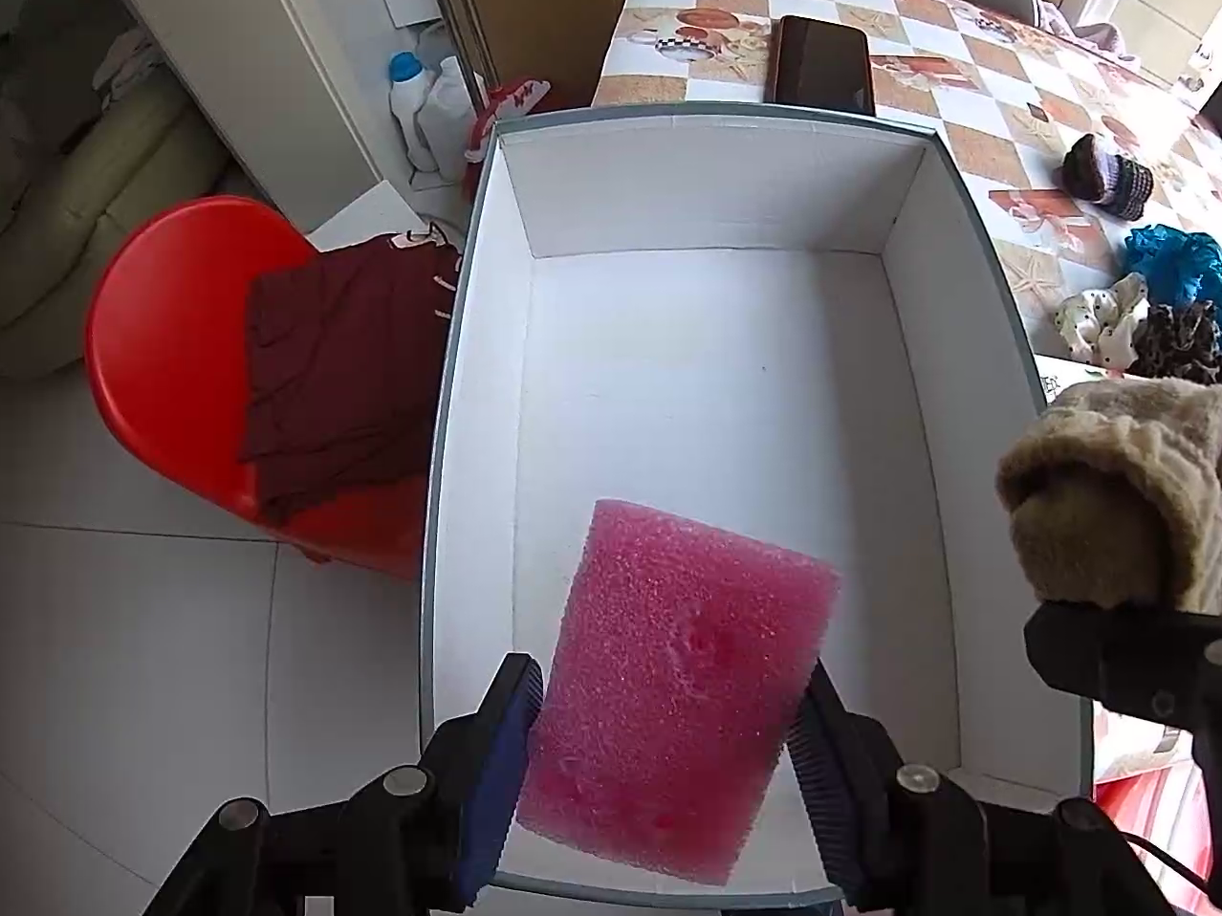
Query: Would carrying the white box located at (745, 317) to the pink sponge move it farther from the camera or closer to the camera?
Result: closer
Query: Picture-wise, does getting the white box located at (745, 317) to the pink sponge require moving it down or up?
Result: down
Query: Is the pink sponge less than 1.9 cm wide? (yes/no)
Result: no
